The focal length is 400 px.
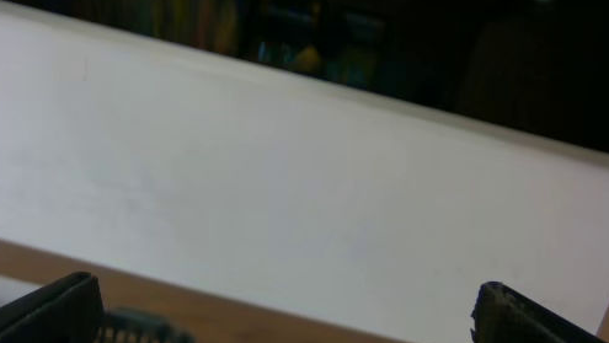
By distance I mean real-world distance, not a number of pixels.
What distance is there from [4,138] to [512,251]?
32.43 inches

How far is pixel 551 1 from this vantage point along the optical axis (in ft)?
2.054

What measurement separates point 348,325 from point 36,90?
61.8 centimetres

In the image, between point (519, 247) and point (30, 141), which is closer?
point (30, 141)

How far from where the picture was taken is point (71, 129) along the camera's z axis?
59.1 centimetres

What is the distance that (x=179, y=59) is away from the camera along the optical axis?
0.581 meters

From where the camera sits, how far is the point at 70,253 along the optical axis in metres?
0.629

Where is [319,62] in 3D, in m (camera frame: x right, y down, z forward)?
(0.023, -0.176, 0.639)

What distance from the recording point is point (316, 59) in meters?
0.638

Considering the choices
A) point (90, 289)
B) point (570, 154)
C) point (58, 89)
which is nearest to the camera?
point (90, 289)

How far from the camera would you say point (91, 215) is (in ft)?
2.022

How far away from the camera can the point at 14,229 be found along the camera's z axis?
2.034 feet

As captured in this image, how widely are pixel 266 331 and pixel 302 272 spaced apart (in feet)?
0.348

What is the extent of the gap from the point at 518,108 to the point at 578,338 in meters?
0.671

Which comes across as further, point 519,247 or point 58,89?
point 519,247

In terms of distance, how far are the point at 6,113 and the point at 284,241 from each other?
475mm

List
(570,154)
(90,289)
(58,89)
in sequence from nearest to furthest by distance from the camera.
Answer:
(90,289)
(58,89)
(570,154)

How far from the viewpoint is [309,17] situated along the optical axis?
0.627 meters

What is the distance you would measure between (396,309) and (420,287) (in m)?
0.053

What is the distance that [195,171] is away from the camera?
60.7 centimetres

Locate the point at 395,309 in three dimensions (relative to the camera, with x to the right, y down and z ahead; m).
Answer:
(0.148, 0.226, 0.667)

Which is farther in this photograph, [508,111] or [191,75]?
[508,111]

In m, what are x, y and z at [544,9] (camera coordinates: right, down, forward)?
(0.372, -0.253, 0.629)
